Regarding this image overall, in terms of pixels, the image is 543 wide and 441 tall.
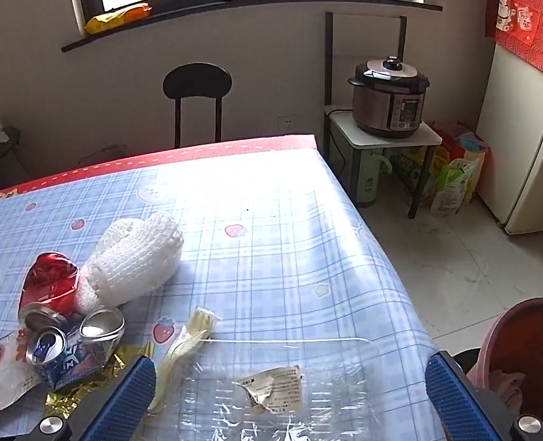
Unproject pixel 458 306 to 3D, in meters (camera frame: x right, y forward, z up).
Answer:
(0.713, 1.101, -0.311)

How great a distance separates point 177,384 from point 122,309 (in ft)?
0.41

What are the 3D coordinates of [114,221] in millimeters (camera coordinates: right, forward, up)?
(-239, 472, 3)

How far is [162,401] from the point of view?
26.0 centimetres

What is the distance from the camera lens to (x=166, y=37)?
3.662 feet

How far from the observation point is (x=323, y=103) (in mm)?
1442

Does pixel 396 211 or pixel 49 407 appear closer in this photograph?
pixel 49 407

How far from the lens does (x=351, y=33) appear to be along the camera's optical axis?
1.23 meters

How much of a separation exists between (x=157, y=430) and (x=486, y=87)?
6.374 ft

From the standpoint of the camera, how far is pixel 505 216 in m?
1.32

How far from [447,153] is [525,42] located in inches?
26.61

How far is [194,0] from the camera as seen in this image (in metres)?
1.13

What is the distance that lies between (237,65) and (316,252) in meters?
1.13

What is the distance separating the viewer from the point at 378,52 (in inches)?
50.87

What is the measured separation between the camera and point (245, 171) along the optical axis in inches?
20.77

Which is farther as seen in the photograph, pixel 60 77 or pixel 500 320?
pixel 60 77

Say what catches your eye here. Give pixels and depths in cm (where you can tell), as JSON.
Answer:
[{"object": "clear plastic tray", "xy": [273, 414]}, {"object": "counter", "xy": [279, 246], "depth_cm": 40.3}]
